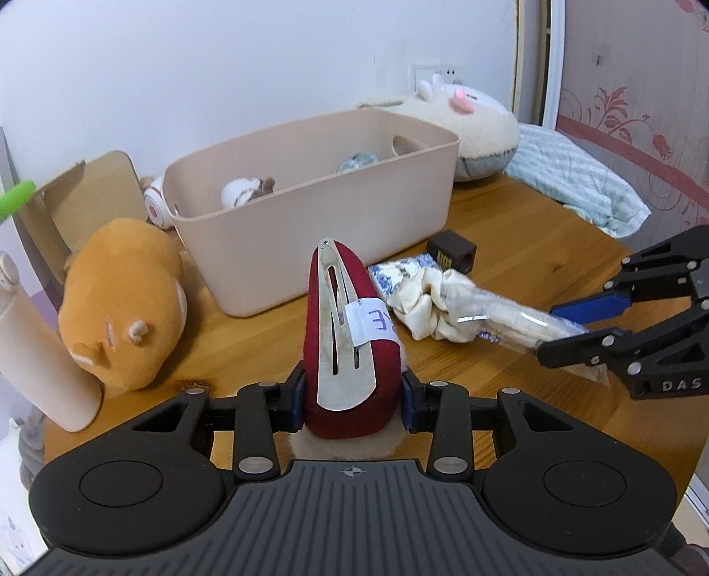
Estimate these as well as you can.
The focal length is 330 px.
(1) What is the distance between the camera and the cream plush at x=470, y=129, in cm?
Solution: About 38.6 cm
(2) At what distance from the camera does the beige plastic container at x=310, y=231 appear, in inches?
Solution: About 10.2 in
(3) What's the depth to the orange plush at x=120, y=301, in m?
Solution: About 0.198 m
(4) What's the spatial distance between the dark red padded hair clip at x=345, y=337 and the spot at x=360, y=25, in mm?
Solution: About 620 mm
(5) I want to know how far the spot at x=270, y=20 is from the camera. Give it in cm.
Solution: About 40.2 cm
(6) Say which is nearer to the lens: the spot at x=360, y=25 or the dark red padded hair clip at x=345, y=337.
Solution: The dark red padded hair clip at x=345, y=337
